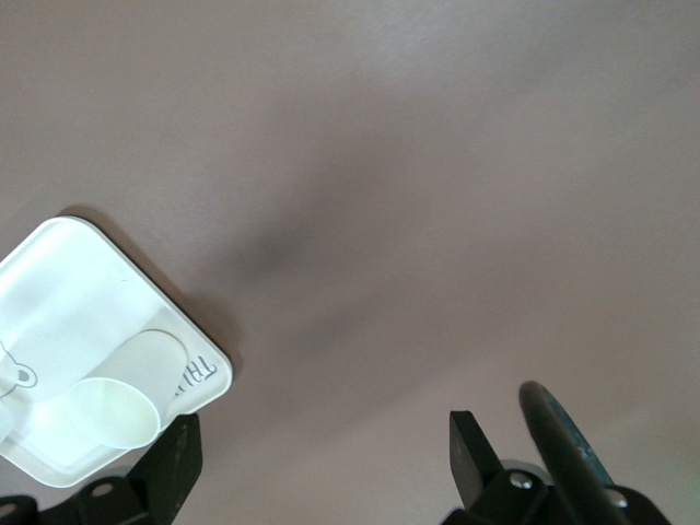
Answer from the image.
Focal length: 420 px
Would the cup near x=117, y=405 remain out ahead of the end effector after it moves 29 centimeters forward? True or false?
False.
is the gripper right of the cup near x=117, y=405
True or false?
True.
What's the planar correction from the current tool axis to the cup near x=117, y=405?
Left: 18.3 centimeters / down: 7.8 centimeters.
